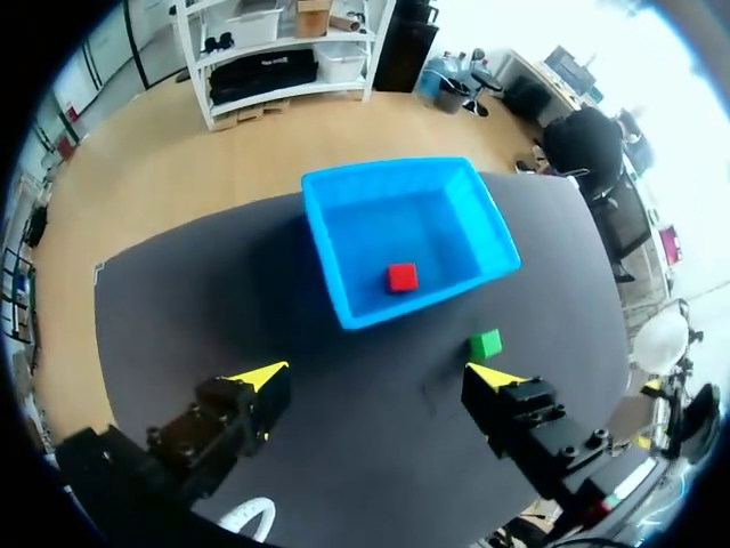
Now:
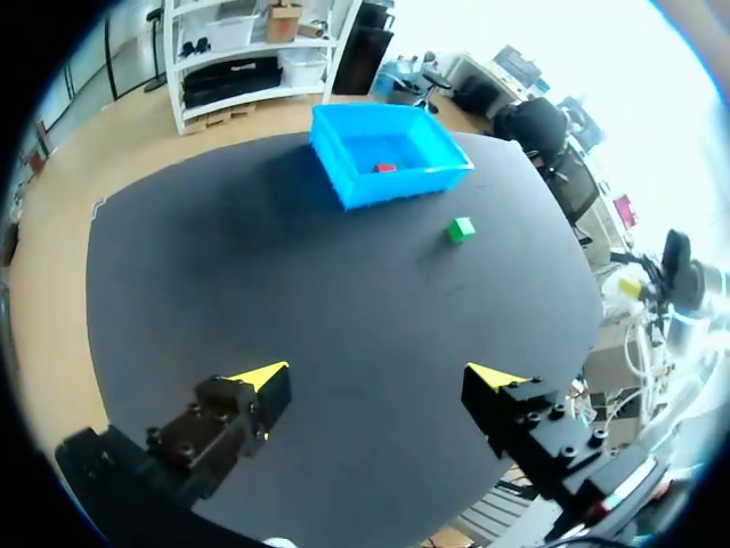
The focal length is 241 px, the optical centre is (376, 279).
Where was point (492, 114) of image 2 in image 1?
[543, 121]
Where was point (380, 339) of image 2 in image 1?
[366, 464]
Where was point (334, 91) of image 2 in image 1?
[375, 88]
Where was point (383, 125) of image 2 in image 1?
[410, 183]
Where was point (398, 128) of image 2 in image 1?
[431, 184]
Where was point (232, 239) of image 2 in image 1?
[222, 355]
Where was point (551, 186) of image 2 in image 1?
[600, 219]
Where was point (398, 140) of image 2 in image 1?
[431, 201]
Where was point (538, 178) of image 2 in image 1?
[593, 227]
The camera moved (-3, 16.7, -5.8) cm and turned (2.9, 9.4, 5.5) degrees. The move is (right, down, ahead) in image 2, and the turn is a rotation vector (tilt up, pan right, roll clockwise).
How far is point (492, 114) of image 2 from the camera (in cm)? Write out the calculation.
Match in image 1: (543, 121)
Lens distortion: too large to triangulate
Depth by eye ~ 223.2 cm
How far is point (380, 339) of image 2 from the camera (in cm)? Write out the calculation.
Match in image 1: (366, 464)
Lens distortion: too large to triangulate
Depth by eye ~ 26.9 cm
